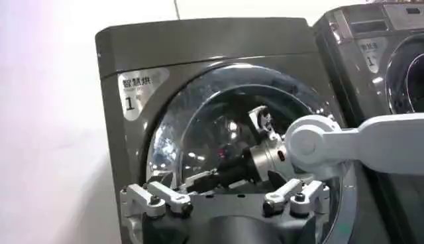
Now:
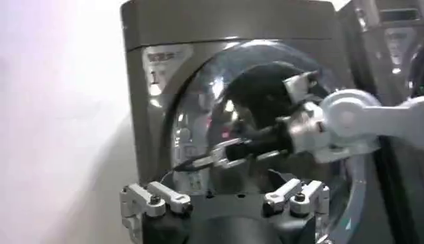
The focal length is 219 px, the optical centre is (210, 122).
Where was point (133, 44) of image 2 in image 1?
[108, 71]
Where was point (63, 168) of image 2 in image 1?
[49, 202]
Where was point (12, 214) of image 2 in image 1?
out of view
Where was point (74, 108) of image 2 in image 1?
[60, 138]
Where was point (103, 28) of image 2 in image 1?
[88, 57]
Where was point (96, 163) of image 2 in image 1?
[84, 194]
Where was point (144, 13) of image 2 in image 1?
[118, 40]
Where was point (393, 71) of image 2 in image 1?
[372, 80]
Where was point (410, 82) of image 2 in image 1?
[389, 89]
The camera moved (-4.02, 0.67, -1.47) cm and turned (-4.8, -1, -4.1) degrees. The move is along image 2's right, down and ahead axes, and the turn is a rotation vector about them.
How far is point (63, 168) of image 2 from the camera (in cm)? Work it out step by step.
Match in image 1: (49, 202)
Lens distortion: small
Without the rotation = (49, 202) rotated by (4.8, 1, 4.1) degrees = (54, 170)
Parallax in x = 54 − 63 = -9 px, too small to triangulate
Depth ≈ 117.0 cm
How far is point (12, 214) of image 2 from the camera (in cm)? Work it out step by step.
Match in image 1: out of view, so can't triangulate
Depth ≈ 109.7 cm
